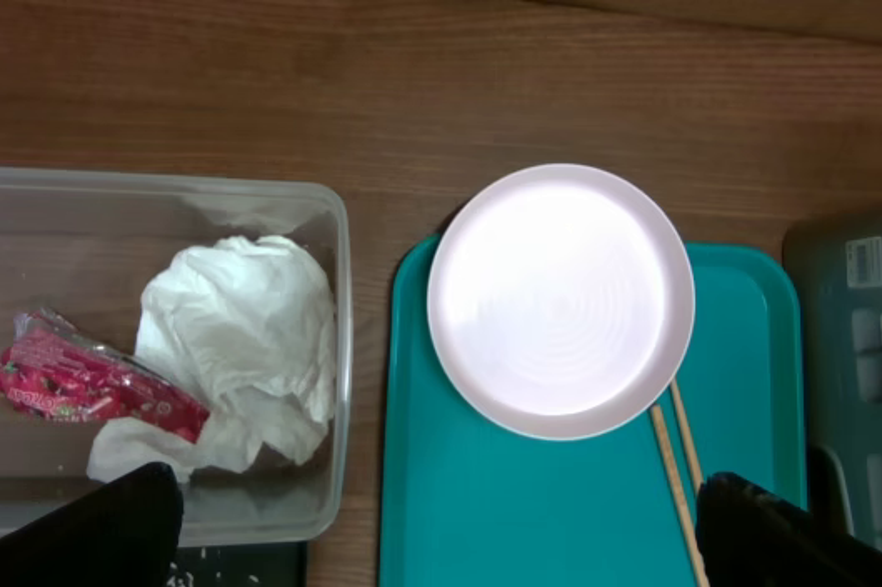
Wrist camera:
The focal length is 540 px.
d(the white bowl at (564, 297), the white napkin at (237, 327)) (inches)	8.8
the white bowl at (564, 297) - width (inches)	7.4
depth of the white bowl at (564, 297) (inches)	15.3
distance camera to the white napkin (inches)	13.5
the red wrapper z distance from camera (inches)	12.7
